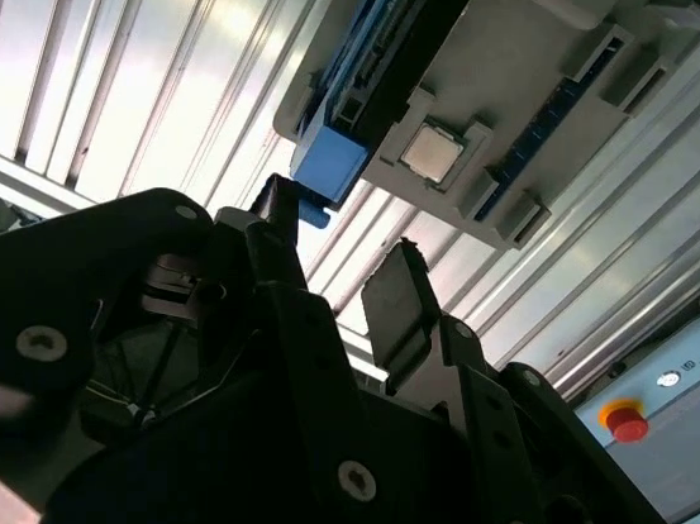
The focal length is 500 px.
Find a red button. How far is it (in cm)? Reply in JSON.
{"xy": [628, 425], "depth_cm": 41.3}
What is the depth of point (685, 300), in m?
0.415
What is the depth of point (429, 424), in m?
0.089
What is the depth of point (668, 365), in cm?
40.4
